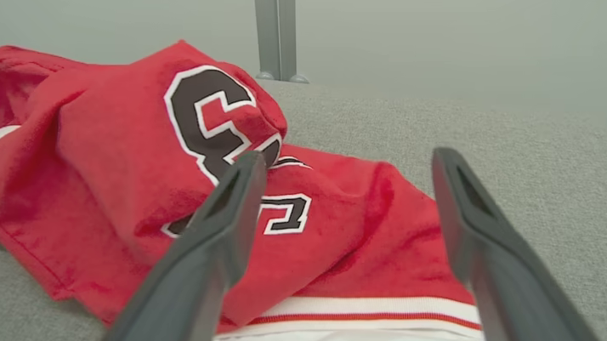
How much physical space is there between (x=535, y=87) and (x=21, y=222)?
2.383 ft

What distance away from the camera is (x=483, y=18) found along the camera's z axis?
63.8 cm

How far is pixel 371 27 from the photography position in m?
0.696

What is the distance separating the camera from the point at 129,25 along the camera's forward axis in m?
0.812

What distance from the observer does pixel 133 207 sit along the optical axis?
188mm

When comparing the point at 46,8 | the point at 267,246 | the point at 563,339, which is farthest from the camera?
the point at 46,8

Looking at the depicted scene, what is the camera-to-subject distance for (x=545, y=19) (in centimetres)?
61.5

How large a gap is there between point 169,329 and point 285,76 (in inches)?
29.77

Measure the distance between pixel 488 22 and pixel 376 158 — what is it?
1.489ft

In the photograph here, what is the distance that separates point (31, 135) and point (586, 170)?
38.0 cm

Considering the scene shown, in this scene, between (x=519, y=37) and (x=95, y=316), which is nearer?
(x=95, y=316)

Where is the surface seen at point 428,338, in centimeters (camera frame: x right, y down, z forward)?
(5.8, 7.8, 19.7)

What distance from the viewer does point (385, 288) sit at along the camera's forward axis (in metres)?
0.220

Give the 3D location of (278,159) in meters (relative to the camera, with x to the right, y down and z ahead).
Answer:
(-0.013, -0.006, 0.236)

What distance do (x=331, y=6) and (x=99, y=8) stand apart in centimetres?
46.0

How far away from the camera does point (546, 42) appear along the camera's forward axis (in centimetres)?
63.4

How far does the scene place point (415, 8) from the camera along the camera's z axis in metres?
0.656

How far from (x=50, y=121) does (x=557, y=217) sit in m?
0.313

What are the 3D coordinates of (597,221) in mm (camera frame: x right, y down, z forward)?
(200, 36, 275)

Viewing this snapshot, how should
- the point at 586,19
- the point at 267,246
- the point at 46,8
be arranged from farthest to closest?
the point at 46,8
the point at 586,19
the point at 267,246

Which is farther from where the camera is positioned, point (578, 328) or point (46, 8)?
point (46, 8)

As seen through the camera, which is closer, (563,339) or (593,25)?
(563,339)

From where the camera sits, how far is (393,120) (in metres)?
0.386
